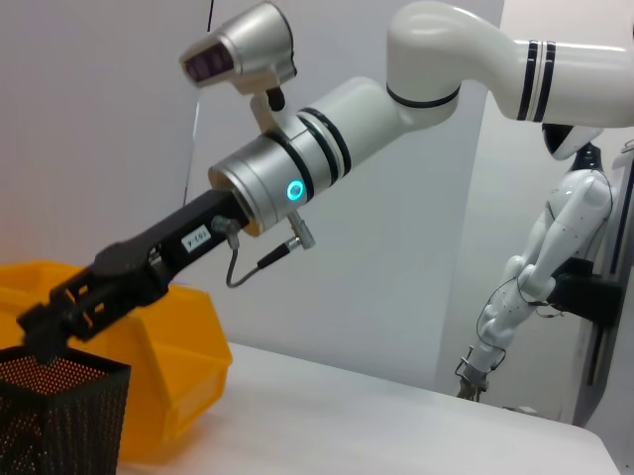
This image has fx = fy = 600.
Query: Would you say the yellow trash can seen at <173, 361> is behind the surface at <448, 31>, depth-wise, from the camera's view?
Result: yes
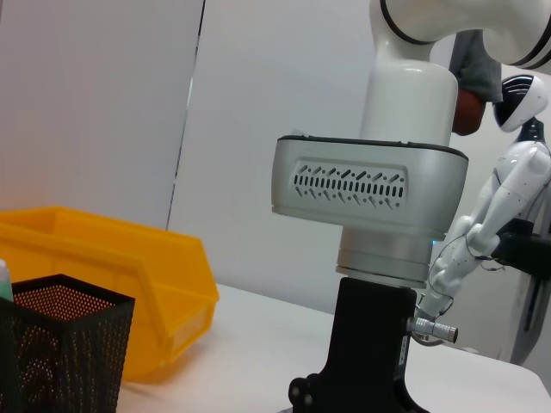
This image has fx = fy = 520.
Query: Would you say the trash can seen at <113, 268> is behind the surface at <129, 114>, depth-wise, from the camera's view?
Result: no
